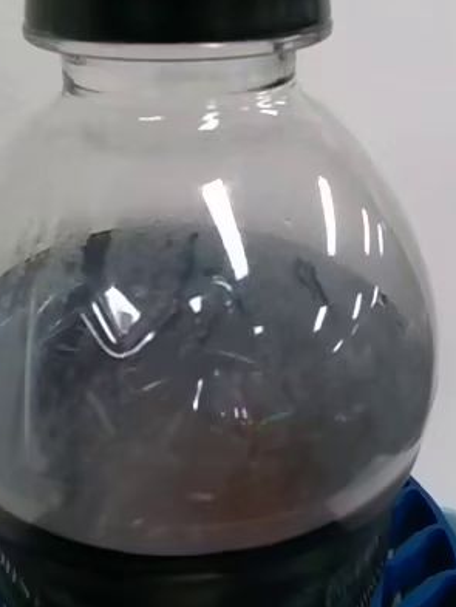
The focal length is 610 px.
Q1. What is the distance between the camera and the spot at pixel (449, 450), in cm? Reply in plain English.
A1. Its depth is about 38 cm.

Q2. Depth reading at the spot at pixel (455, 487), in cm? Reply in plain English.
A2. 40 cm from the camera.

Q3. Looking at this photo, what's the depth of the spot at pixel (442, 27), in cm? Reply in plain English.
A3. 24 cm.

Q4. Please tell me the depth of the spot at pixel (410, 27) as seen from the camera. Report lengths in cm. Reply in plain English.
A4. Roughly 23 cm from the viewpoint.

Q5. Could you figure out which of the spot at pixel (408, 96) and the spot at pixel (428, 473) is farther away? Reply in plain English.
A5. Farther: the spot at pixel (428, 473)

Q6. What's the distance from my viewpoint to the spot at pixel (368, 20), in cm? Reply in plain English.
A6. Looks like 23 cm.

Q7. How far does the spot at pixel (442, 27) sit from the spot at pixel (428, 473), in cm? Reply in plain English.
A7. Roughly 26 cm in a straight line.

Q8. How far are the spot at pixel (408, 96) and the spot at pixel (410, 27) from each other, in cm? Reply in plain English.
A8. approx 3 cm

